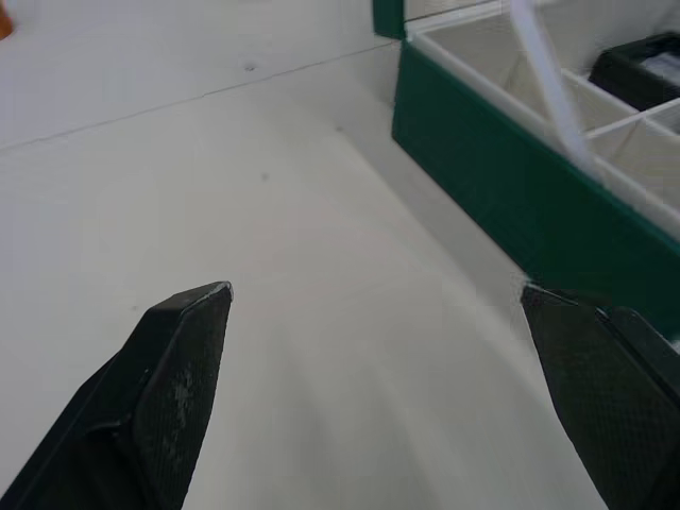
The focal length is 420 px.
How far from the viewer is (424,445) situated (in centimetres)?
14.3

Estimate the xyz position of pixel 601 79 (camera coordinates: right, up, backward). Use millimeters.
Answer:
(168, 112, -264)

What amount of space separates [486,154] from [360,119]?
4.05 inches

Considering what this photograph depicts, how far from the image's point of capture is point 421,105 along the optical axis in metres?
0.204

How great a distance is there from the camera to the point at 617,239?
0.457 ft

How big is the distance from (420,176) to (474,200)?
0.042m

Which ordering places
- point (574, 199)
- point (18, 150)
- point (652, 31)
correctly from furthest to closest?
point (652, 31)
point (18, 150)
point (574, 199)

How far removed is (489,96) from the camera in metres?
0.170

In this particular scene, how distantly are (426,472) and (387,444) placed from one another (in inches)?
0.60

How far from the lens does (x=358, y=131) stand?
251 millimetres

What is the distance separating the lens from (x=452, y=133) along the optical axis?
191mm

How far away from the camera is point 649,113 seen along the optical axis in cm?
20.0

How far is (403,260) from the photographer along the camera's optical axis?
0.192m

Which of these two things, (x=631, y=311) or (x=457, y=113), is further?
(x=457, y=113)

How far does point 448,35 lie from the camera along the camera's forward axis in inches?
8.34

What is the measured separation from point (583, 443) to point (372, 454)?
8.1 centimetres

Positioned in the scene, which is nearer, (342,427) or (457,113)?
(342,427)

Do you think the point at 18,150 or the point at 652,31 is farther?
the point at 652,31

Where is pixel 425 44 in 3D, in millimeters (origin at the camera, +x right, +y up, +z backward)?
(40, 97, -192)

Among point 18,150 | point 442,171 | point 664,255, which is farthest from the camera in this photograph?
point 18,150

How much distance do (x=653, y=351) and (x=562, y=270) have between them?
10.6cm

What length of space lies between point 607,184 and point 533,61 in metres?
0.050

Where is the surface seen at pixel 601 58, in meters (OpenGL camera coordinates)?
(0.168, 0.125, -0.263)
